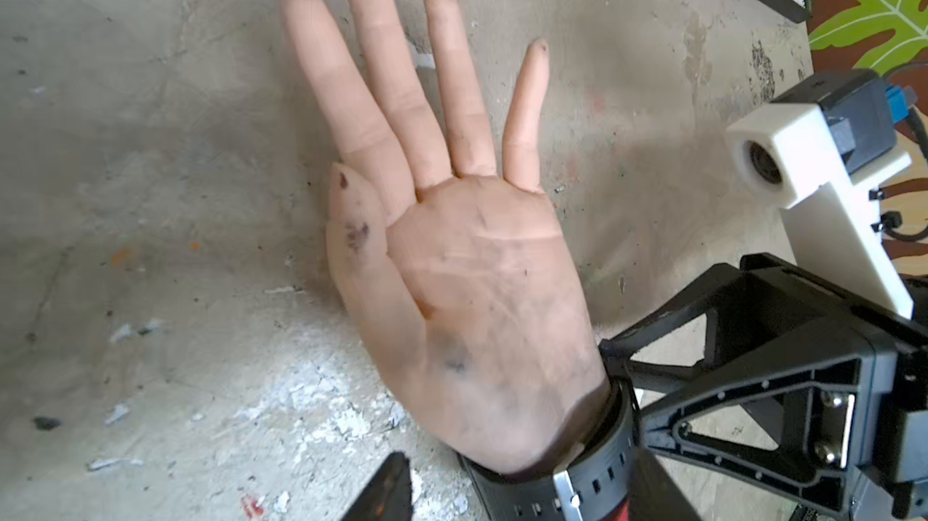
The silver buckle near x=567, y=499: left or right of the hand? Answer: I'm going with right.
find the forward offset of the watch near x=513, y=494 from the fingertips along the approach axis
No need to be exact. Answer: 0.03 meters from the fingertips.
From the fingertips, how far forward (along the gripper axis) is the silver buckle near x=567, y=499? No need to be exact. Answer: Something like 0.03 meters.
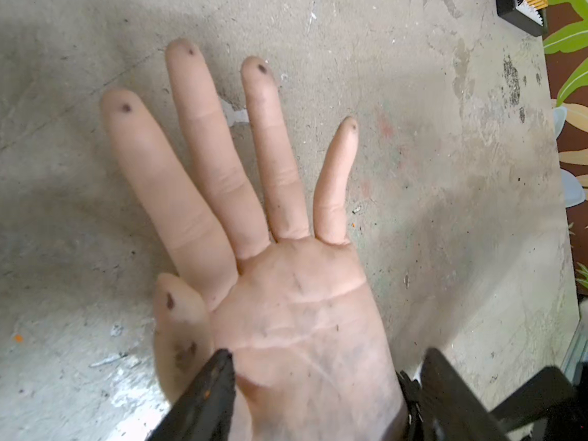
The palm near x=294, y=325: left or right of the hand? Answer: I'm going with left.
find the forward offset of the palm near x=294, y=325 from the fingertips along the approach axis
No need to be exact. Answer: 0.03 meters from the fingertips.
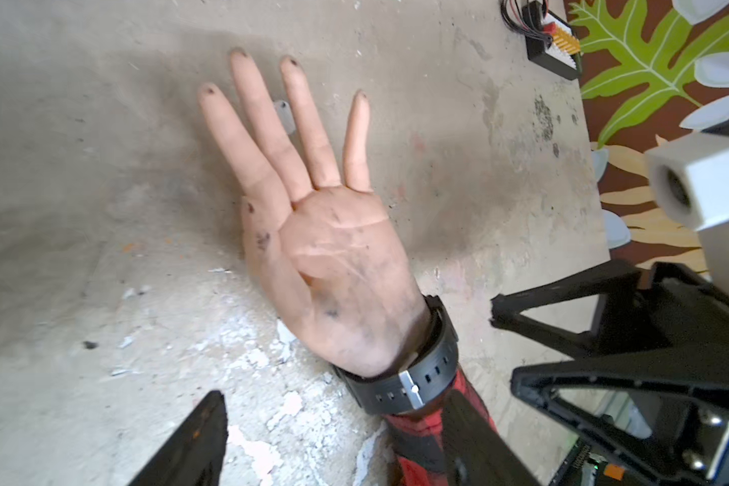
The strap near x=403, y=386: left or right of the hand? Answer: I'm going with right.
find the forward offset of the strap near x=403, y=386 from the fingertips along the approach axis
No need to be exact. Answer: 0.06 meters from the fingertips.
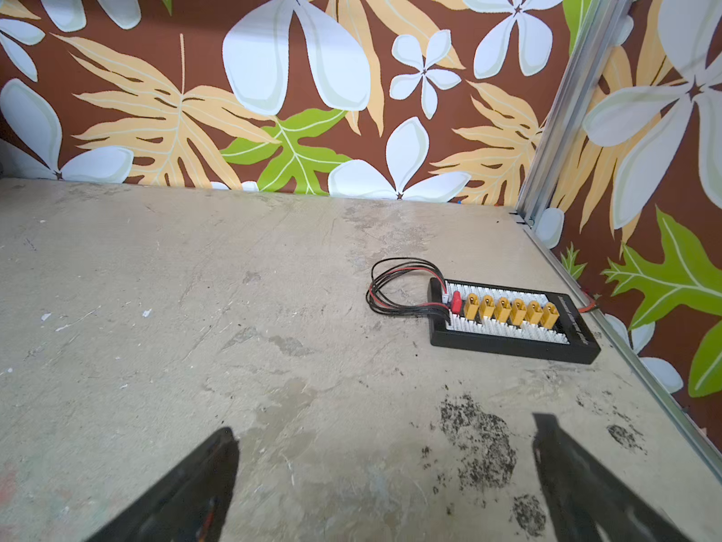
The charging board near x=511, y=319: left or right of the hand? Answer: I'm going with right.
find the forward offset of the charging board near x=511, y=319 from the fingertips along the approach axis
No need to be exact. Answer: 0.16 meters from the fingertips.
